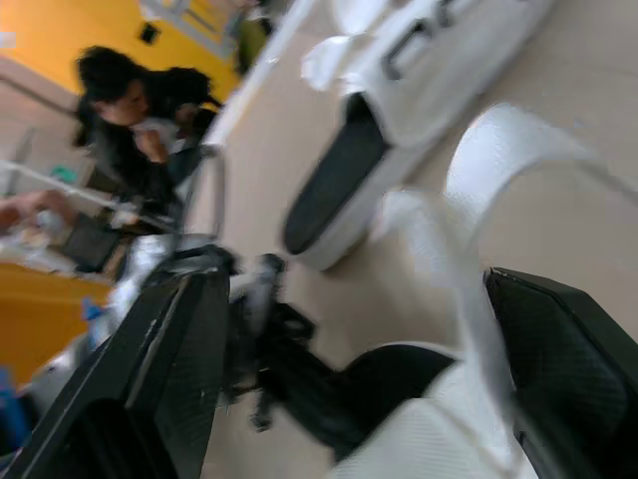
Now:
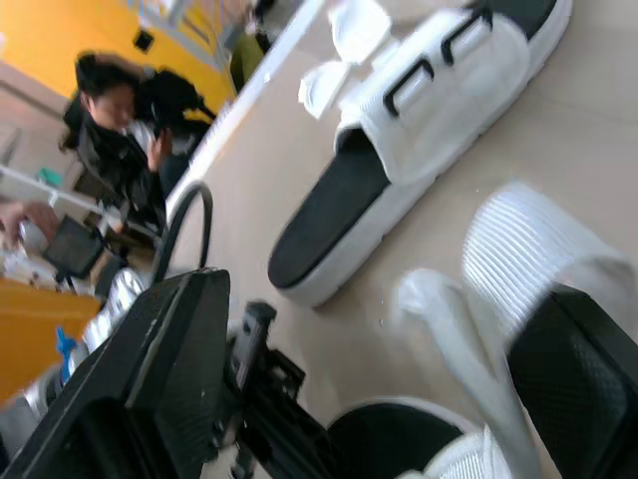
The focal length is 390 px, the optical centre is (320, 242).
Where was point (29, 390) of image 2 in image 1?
[59, 356]
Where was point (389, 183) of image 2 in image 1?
[391, 146]
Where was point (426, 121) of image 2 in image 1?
[425, 82]
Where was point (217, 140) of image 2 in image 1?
[225, 125]
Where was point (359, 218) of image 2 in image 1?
[364, 181]
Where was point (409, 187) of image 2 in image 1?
[411, 150]
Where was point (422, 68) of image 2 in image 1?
[419, 30]
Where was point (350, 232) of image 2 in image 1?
[356, 195]
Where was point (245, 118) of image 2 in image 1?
[252, 102]
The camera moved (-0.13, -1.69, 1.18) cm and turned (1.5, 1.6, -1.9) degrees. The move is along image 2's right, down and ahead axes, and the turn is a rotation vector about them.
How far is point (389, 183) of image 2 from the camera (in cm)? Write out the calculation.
In image 1: (391, 146)
Lens distortion: small
With the camera's turn undone = (391, 146) rotated by (-1.5, -1.6, 1.9) degrees = (382, 159)
Disparity in y = 159 - 183 = -24 px
Pixels from centre = 159 - 242 = -83 px
Depth = (focal length * move down - pixels from centre * move ahead) / disparity = (390 * (-1.69) - (-83) * 1.18) / (-24) = (-659.1 - (-97.94)) / (-24) = -561.16 / (-24) = 23.4 cm
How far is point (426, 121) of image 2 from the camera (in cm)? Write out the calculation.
In image 1: (425, 82)
Lens distortion: small
With the camera's turn undone = (425, 82) rotated by (-1.5, -1.6, 1.9) degrees = (417, 98)
Disparity in y = 98 - 121 = -23 px
Pixels from centre = 98 - 242 = -144 px
Depth = (focal length * move down - pixels from centre * move ahead) / disparity = (390 * (-1.69) - (-144) * 1.18) / (-23) = (-659.1 - (-169.92)) / (-23) = -489.18 / (-23) = 21.3 cm
